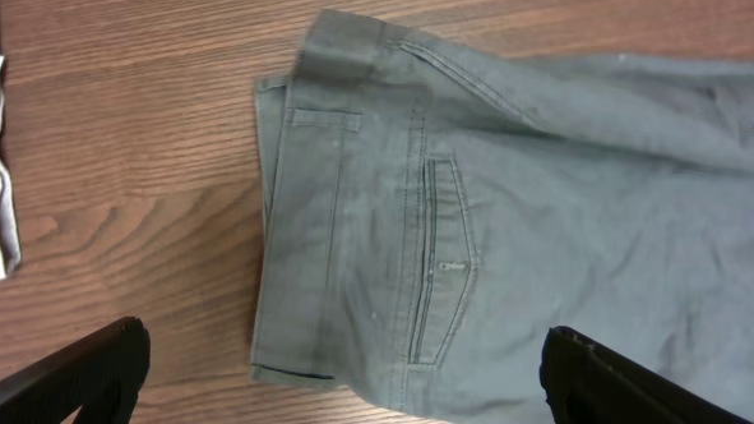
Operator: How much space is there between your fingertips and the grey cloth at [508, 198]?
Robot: 8.6 in
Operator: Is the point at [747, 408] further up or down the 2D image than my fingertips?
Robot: down
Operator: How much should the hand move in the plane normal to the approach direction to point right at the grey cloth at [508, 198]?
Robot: 4.3 in right, 2.1 in down
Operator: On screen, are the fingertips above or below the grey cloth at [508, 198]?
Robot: below
